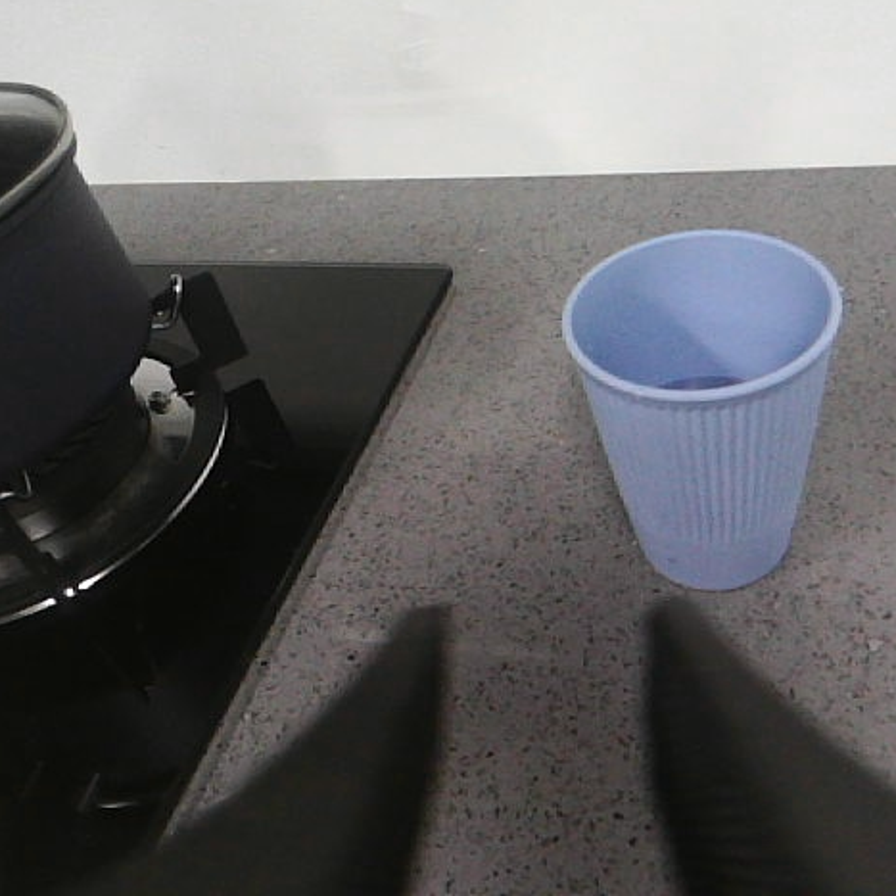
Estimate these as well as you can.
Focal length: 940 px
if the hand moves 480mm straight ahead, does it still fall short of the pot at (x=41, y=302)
No.

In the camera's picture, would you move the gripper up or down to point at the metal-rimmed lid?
Up from the camera's view.

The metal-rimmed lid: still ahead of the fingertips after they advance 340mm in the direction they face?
No.

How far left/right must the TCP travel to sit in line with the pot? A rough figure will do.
177mm left, approximately.

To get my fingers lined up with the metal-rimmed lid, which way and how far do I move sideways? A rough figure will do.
Approximately 205mm left.

